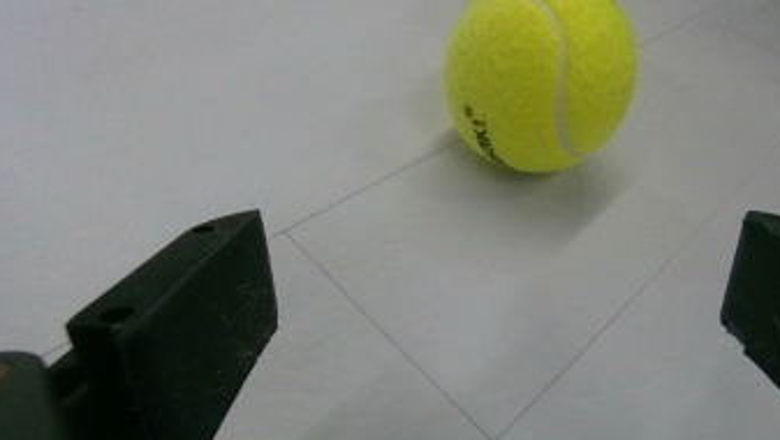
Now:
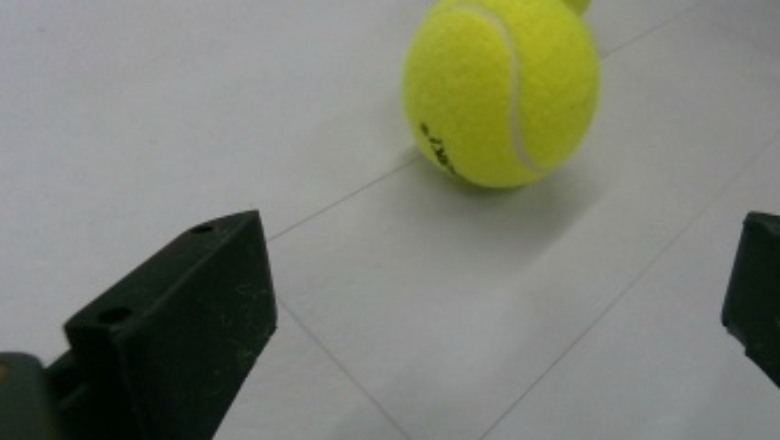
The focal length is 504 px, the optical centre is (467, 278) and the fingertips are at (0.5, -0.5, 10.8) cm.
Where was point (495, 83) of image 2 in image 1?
[543, 67]
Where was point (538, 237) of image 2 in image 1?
[567, 224]
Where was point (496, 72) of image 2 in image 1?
[544, 56]
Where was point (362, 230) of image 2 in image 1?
[402, 209]
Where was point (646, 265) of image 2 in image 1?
[674, 252]
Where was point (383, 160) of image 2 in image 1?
[421, 143]
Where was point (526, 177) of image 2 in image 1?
[563, 162]
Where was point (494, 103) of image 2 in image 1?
[541, 86]
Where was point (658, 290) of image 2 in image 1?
[685, 276]
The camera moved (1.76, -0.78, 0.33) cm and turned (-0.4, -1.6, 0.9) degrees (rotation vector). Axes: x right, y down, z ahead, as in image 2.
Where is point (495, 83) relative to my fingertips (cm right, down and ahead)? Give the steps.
Same point in image 1: (543, 67)
Lens distortion: small
With the camera's turn undone = (543, 67) rotated by (0.4, 1.6, -0.9) degrees = (554, 61)
Shift in x = 554 - 495 = 59 px
Pixels from centre = 554 - 467 = 87 px
Depth = (focal length × move right - pixels from centre × move ahead) / shift = (504 × 1.76 - 87 × 0.33) / 59 = (887.04 - 28.71) / 59 = 858.33 / 59 = 14.5 cm
Right of the camera = (x - centre x) × depth / focal length = (495 - 467) × 14.5 / 504 = 0.8 cm
Down from the camera = (y - centre y) × depth / focal length = (83 - 278) × 14.5 / 504 = -5.6 cm
Offset = (right, down, depth) - fingertips = (0.8, -5.6, 14.5) - (0.5, -0.5, 10.8) = (0.3, -5.1, 3.7) cm
Between the fingers? no
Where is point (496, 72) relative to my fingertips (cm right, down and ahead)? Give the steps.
Same point in image 1: (544, 56)
Lens distortion: small
With the camera's turn undone = (544, 56) rotated by (0.4, 1.6, -0.9) degrees = (555, 49)
Shift in x = 555 - 496 = 59 px
Pixels from centre = 555 - 467 = 88 px
Depth = (focal length × move right - pixels from centre × move ahead) / shift = (504 × 1.76 - 88 × 0.33) / 59 = (887.04 - 29.04) / 59 = 858 / 59 = 14.5 cm
Right of the camera = (x - centre x) × depth / focal length = (496 - 467) × 14.5 / 504 = 0.8 cm
Down from the camera = (y - centre y) × depth / focal length = (72 - 278) × 14.5 / 504 = -5.9 cm
Offset = (right, down, depth) - fingertips = (0.8, -5.9, 14.5) - (0.5, -0.5, 10.8) = (0.3, -5.4, 3.7) cm
Between the fingers? no
